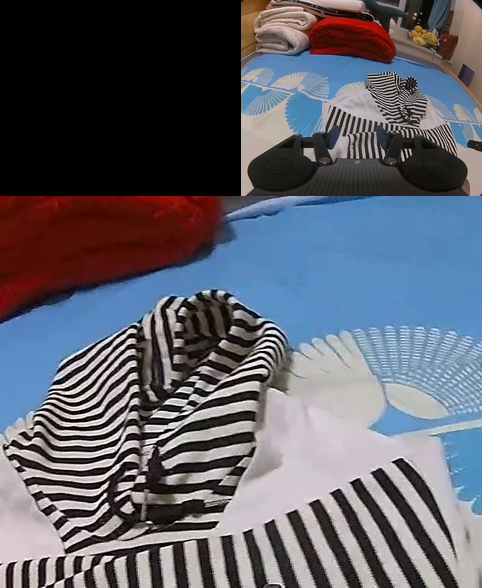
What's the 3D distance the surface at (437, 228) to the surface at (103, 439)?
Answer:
21.7 in
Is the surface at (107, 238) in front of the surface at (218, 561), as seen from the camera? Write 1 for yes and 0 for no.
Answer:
0
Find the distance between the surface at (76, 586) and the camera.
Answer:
12.5 in
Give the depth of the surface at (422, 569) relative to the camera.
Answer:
10.4 in
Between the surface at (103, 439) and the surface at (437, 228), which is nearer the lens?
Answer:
the surface at (103, 439)
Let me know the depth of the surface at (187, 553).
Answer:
12.5 in
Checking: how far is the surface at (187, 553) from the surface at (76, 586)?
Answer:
3.2 in
